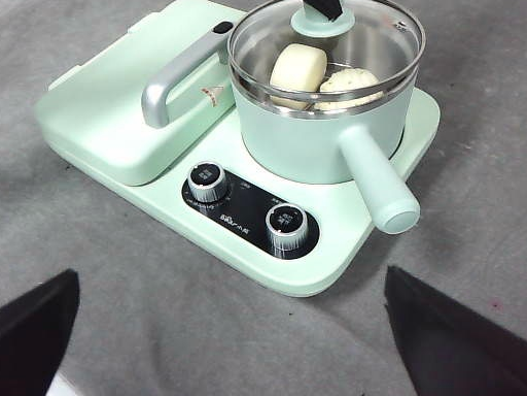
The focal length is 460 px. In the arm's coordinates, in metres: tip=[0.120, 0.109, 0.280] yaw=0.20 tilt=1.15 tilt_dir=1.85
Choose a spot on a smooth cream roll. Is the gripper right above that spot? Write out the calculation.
Smooth cream roll: pixel (297, 70)
Spot straight below the gripper: below the picture
Offset right in the picture ≈ 0.034 m
Offset up in the picture ≈ 0.281 m
Picture right, in the arm's axes = (cos(yaw), sin(yaw)) = (cos(0.20), sin(0.20)) = (0.980, 0.199)
Picture up, in the arm's axes = (-sin(yaw), cos(yaw)) = (-0.199, 0.980)
Move = offset right · picture right + offset up · picture up = 0.034 · (0.980, 0.199) + 0.281 · (-0.199, 0.980) = (-0.023, 0.282) m
New position = tip + move = (0.120, 0.109) + (-0.023, 0.282) = (0.097, 0.391) m
Length of the move = √((-0.023)² + 0.282²) = 0.283 m
Lined up (within 0.02 m)? 0.283 ≥ 0.02, so no
